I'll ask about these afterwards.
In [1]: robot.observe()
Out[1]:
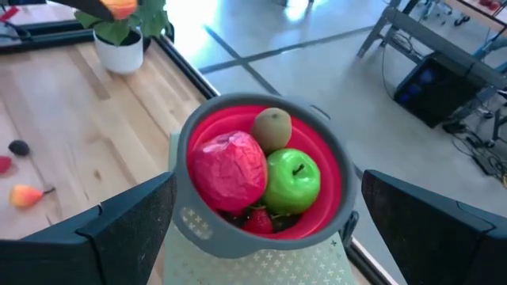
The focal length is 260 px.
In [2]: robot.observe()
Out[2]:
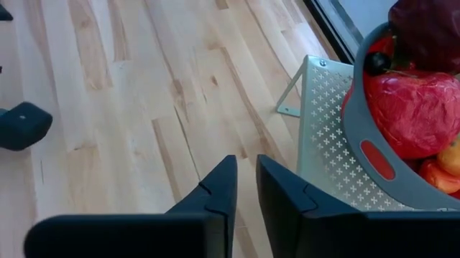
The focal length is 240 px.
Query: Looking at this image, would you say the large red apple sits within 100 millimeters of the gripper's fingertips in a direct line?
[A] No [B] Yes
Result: A
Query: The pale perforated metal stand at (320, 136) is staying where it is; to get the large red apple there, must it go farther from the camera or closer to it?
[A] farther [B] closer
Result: A
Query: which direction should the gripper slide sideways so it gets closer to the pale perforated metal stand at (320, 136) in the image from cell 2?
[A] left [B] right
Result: B
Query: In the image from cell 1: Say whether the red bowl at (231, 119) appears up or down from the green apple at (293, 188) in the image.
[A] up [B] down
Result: A
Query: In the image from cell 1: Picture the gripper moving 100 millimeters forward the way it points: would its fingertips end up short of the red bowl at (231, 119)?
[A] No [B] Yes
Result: B
